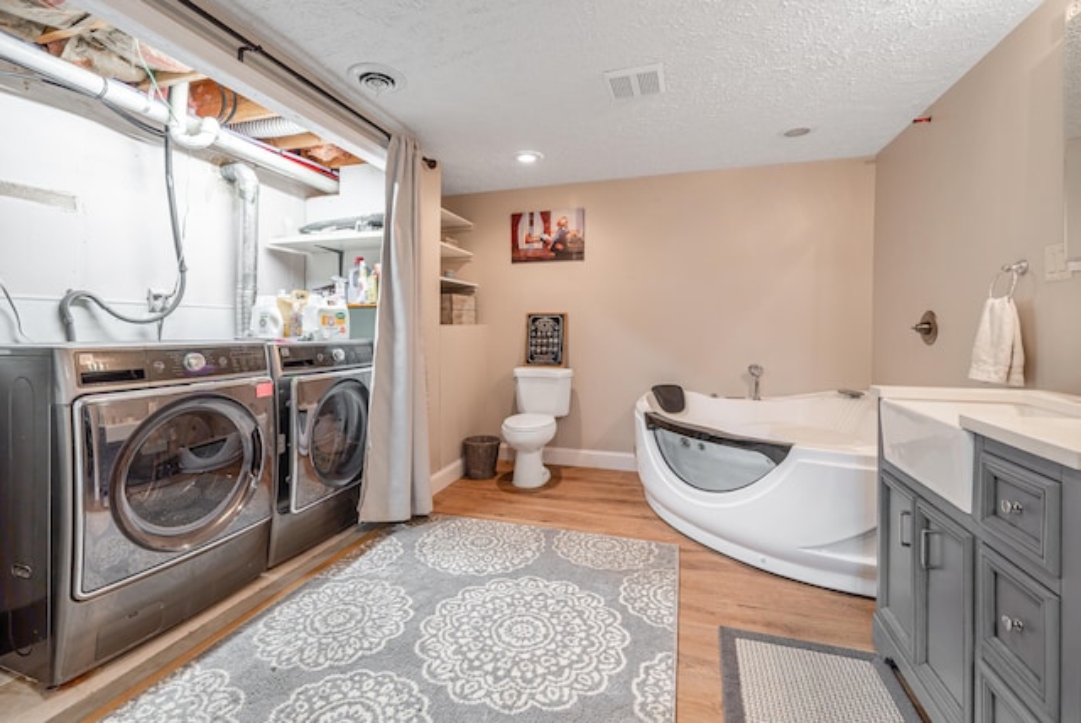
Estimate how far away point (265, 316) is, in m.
2.31
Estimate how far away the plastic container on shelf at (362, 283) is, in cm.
261.1
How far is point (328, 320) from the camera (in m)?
2.39
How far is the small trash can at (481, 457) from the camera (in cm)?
317.0
